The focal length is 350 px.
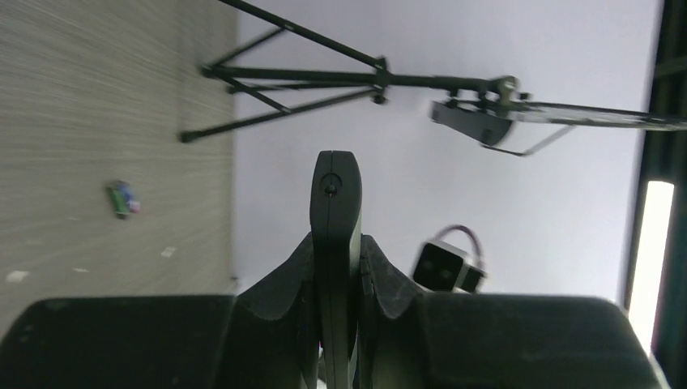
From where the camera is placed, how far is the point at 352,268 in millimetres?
95

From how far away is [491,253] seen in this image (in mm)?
829

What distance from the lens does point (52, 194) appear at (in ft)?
0.98

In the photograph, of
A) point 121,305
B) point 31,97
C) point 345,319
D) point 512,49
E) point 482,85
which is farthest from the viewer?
point 512,49

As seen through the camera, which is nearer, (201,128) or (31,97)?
(31,97)

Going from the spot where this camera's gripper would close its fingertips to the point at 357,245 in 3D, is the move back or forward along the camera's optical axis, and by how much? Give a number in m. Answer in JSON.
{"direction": "back", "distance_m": 0.054}

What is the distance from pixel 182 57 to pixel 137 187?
8.44 inches

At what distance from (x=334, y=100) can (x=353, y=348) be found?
18.80 inches

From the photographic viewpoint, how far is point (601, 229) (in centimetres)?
82.2

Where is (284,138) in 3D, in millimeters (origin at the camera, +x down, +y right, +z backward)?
(-129, -132, -790)

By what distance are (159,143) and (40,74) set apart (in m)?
0.18

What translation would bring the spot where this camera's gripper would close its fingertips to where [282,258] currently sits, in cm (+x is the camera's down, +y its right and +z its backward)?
(13.2, -14.1, -67.7)

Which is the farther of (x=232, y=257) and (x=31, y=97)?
(x=232, y=257)

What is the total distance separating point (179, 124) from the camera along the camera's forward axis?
1.681 feet

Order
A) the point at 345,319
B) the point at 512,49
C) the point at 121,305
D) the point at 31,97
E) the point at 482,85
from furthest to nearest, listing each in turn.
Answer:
the point at 512,49 > the point at 482,85 > the point at 31,97 > the point at 345,319 > the point at 121,305

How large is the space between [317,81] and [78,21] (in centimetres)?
32.3

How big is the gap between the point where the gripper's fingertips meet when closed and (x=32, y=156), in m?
0.28

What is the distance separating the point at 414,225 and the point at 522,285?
0.30 metres

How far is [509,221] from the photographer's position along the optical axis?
32.24 inches

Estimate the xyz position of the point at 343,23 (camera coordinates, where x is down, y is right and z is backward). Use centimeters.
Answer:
(-37.9, 0.1, -76.7)

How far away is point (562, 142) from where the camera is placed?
795 mm

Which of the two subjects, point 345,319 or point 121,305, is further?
point 345,319

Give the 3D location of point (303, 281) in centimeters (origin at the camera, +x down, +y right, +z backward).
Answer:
(2.2, -1.0, -9.0)

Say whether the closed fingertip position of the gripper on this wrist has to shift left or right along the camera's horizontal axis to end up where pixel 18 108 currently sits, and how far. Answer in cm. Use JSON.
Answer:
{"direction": "left", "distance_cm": 24.4}

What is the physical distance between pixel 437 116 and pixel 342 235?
0.68 metres

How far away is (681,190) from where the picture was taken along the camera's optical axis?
6.124 ft

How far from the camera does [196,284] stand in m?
0.60
